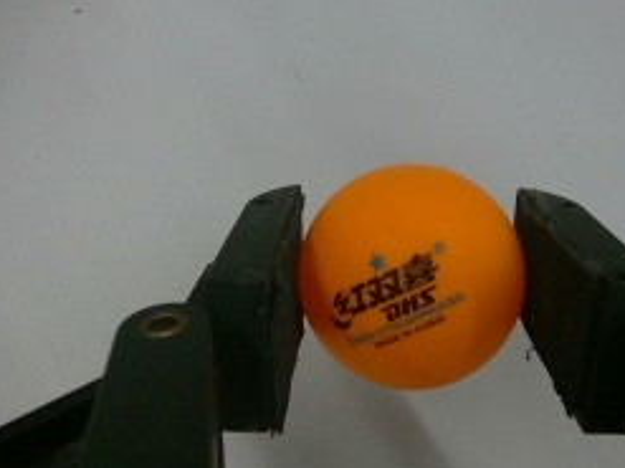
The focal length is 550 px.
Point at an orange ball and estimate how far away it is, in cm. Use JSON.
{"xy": [411, 274], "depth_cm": 7.0}
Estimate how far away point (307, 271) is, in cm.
7.9
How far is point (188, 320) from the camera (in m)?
0.067
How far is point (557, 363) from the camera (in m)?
0.078
